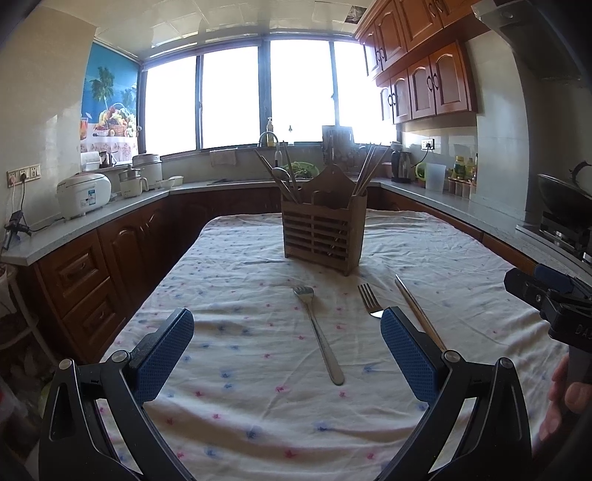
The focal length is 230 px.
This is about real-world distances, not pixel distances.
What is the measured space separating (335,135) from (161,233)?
1.445m

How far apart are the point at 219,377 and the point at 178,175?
2064 millimetres

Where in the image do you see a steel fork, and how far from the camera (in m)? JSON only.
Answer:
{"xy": [318, 329], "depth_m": 0.261}

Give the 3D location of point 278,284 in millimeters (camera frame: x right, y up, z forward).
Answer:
(-11, -66, 363)

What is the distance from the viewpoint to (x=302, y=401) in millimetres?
168

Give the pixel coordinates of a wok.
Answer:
(564, 200)

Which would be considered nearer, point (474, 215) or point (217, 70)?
point (474, 215)

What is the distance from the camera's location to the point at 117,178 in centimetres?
133.5

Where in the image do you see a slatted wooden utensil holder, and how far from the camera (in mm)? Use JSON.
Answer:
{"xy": [324, 231], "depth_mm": 390}

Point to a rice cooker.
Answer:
(83,194)

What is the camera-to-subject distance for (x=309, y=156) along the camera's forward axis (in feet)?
5.985

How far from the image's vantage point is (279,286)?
0.358 m

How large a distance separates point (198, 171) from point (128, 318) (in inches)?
54.84

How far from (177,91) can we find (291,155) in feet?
4.606

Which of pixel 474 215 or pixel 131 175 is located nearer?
pixel 474 215

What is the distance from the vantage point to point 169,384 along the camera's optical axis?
17.5cm

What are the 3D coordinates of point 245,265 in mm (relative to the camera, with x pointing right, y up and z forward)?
(-75, -43, 429)

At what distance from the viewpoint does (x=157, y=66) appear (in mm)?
1595

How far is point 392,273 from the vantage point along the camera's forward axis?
37.9 cm

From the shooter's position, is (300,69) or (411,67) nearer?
(411,67)

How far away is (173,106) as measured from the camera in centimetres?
181.4
